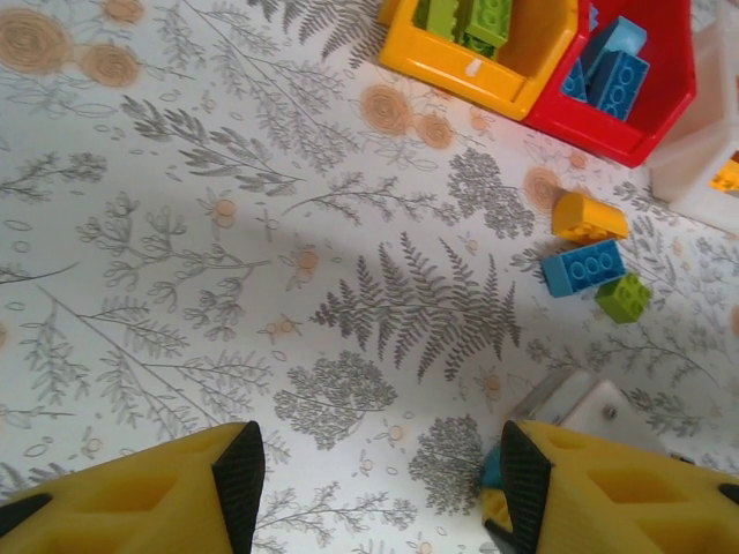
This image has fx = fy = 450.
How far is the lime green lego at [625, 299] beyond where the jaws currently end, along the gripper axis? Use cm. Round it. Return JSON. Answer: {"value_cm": 24}
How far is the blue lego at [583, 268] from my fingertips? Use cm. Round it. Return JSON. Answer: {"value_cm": 30}
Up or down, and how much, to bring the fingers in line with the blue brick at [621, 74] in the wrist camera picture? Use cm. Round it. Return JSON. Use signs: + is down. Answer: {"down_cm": -6}
